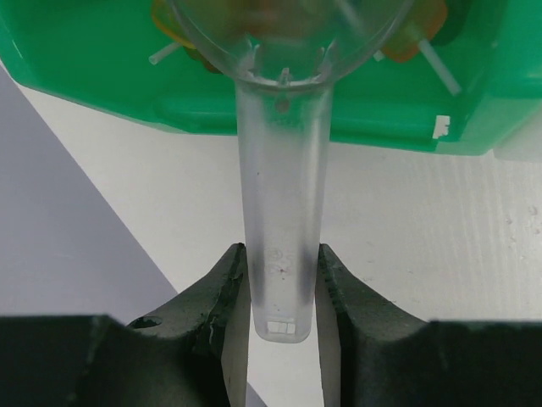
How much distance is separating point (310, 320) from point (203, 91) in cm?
9.1

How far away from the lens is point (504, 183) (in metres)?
0.137

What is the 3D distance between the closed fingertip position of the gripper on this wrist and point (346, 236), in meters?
0.056

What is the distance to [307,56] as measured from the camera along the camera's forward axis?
0.087m

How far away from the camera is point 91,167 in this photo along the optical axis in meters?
0.259

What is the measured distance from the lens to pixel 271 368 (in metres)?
0.330

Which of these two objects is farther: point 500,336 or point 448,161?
point 448,161

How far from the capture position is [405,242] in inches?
6.99

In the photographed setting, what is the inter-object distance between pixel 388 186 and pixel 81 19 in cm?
12.8

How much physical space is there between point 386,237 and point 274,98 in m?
0.113

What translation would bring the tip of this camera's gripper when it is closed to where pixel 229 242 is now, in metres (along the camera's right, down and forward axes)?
(-0.033, 0.005, 0.095)

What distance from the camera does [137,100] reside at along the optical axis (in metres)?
0.123

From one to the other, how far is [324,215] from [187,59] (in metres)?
0.101

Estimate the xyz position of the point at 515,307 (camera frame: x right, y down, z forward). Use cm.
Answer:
(11.9, 5.1, 17.1)

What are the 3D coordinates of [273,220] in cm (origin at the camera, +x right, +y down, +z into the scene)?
(0.1, 0.5, 11.4)

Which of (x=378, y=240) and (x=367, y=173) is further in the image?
(x=378, y=240)

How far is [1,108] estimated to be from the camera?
250mm

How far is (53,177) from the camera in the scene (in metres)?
0.277

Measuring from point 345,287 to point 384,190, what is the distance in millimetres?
82

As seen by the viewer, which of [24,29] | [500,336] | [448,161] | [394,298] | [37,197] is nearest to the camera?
[500,336]

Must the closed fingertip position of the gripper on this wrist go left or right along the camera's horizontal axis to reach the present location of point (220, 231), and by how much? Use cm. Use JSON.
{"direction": "left", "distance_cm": 3.9}

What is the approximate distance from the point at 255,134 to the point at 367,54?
35 mm

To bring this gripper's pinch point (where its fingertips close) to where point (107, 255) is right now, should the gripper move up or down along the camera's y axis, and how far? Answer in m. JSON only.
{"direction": "down", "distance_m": 0.023}

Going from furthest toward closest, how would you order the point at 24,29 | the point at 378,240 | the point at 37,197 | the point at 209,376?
1. the point at 37,197
2. the point at 378,240
3. the point at 24,29
4. the point at 209,376

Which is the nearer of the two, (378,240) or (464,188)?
(464,188)

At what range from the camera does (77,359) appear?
3.4cm

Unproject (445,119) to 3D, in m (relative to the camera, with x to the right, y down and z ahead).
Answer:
(0.043, -0.021, 0.088)
